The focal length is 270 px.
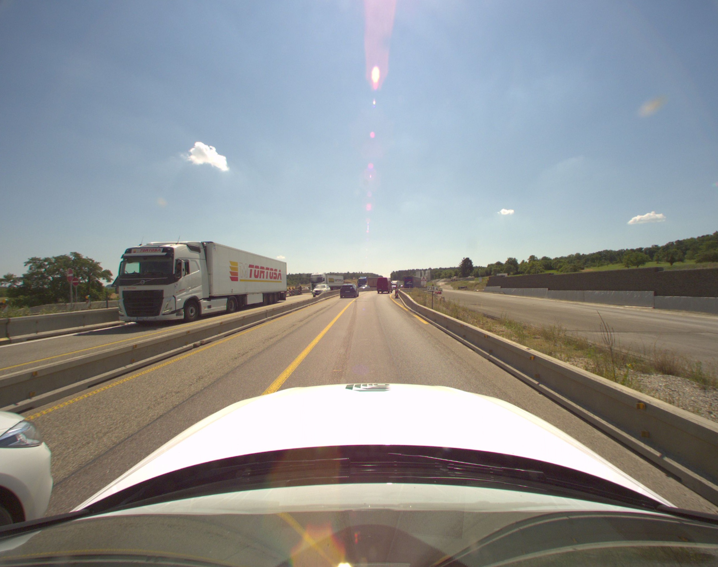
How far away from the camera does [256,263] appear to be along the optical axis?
20.3 m

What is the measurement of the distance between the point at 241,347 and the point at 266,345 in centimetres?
60

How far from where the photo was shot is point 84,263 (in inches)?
2054

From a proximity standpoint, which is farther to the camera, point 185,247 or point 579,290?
point 579,290

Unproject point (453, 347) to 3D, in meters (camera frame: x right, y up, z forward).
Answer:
(2.12, -1.52, 6.35)

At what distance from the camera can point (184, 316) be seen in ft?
40.3

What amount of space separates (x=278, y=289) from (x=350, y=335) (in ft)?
61.9

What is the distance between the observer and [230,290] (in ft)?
53.4

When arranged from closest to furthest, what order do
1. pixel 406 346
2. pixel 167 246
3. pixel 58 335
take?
pixel 406 346 < pixel 58 335 < pixel 167 246

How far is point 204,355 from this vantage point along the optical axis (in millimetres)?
6138

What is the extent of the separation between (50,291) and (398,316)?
2793 inches

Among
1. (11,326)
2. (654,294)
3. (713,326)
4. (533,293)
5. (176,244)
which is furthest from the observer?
(533,293)

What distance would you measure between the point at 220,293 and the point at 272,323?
6.01 m

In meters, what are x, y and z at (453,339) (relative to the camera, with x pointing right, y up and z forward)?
(2.40, -1.54, 7.25)

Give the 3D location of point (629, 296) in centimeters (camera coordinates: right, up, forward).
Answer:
(3644, -202, 3688)

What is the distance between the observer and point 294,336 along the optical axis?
26.0 feet

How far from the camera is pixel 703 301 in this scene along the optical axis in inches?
1127

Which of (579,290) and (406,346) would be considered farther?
(579,290)

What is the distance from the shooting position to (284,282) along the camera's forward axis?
88.9 ft

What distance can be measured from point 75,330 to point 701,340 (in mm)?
29988

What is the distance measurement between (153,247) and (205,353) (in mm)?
9618

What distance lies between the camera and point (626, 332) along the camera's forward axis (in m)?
16.8

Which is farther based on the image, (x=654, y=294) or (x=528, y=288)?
(x=528, y=288)
